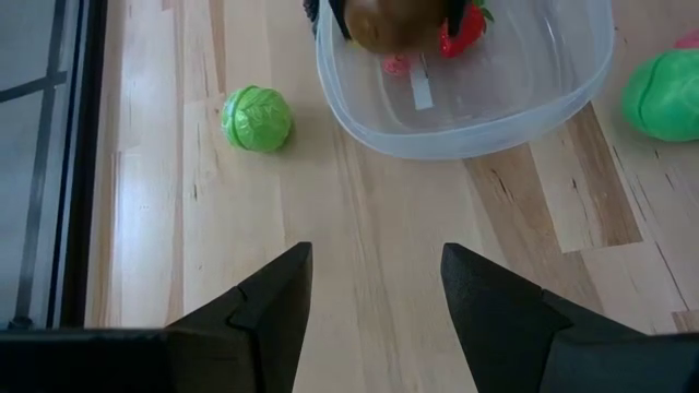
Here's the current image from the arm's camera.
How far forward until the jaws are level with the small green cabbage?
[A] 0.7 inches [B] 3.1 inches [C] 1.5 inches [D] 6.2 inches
[D] 6.2 inches
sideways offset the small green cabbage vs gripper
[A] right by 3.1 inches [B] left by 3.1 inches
[B] left by 3.1 inches
